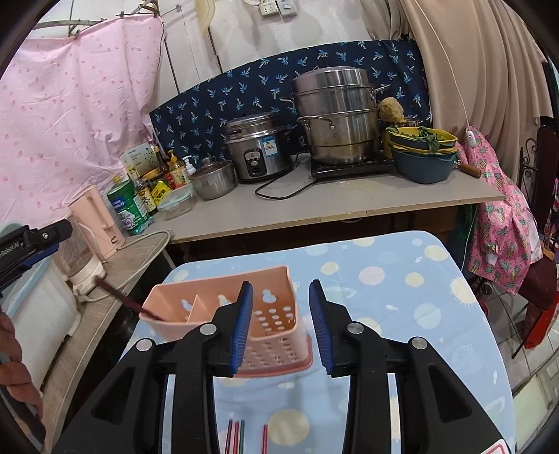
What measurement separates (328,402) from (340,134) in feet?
2.139

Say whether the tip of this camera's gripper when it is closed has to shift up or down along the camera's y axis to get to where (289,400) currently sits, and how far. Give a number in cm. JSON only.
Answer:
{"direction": "down", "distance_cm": 17.6}

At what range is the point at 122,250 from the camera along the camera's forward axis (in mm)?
592

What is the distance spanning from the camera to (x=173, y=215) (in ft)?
2.459

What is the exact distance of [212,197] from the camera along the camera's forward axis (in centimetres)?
81.3

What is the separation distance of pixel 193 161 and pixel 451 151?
122.2 centimetres

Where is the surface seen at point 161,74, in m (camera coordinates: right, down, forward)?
(-0.703, -0.946, 0.868)

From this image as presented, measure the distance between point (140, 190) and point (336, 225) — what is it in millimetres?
826

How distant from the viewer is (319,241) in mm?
585

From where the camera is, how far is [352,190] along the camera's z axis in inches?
23.54

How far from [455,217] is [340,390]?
2.285 ft

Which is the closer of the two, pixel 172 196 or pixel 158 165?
pixel 172 196

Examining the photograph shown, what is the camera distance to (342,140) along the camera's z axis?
601 millimetres

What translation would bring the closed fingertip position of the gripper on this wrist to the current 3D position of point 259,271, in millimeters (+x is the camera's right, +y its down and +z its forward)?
(-25, 4, 106)

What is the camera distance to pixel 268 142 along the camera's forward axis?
0.739 meters

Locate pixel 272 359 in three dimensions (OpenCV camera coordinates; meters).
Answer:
(-0.011, 0.154, 0.236)

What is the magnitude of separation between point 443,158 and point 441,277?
374 mm

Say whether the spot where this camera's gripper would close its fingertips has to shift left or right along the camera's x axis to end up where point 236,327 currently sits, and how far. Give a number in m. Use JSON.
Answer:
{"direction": "left", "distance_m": 0.019}

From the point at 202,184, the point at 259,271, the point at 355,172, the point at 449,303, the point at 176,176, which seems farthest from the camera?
the point at 176,176

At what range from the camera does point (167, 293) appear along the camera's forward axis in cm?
25.8

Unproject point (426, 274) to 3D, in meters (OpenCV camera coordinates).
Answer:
(0.260, 0.072, 0.321)

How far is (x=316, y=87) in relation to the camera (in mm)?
530

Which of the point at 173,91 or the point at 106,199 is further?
the point at 173,91

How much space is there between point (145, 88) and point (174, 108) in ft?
0.781

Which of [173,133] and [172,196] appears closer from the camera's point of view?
[172,196]

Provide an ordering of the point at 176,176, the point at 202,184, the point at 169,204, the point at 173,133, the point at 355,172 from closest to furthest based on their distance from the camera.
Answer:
the point at 355,172, the point at 169,204, the point at 202,184, the point at 176,176, the point at 173,133

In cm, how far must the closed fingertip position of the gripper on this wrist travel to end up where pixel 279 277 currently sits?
10.4
